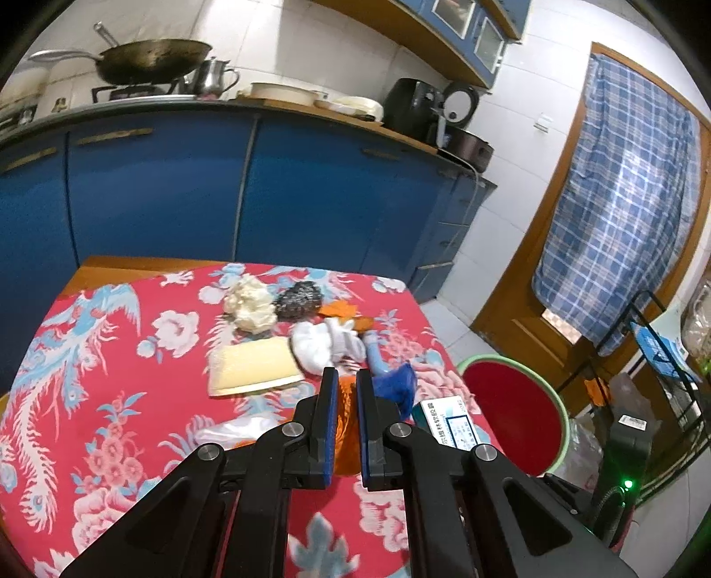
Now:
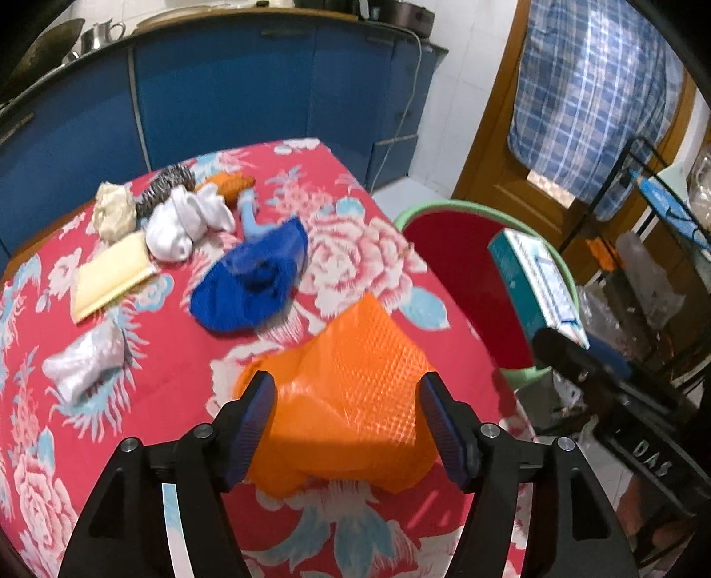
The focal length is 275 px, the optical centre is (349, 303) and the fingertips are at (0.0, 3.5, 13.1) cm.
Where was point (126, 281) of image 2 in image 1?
[276, 380]
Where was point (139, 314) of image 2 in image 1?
[285, 409]
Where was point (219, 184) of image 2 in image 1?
[354, 320]
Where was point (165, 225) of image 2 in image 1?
[319, 346]
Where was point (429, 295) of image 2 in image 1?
[483, 433]
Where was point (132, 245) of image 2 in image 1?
[280, 348]
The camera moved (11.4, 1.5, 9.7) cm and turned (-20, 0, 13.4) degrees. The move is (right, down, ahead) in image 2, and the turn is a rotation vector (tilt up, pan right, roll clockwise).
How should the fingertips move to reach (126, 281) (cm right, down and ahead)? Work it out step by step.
In image 1: (276, 380)
Lens distortion: too large to triangulate
Estimated depth ≈ 16.3 cm
Right of the camera ≈ -17.6 cm
Down from the camera ≈ -1.7 cm
From the fingertips = (right, down, depth) - fingertips = (-17.6, -1.7, 16.3) - (0.0, 3.5, 13.1) = (-17.6, -5.2, 3.2) cm
Between the fingers? no
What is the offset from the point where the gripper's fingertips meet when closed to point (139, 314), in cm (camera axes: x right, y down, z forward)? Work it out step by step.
In image 1: (285, 409)
Lens distortion: too large to triangulate
Estimated depth ≈ 16.2 cm
Right of the camera ≈ -15.7 cm
Down from the camera ≈ 0.8 cm
From the fingertips = (right, down, depth) - fingertips = (-15.7, 0.8, 16.2) - (0.0, 3.5, 13.1) = (-15.7, -2.7, 3.1) cm
Between the fingers? no
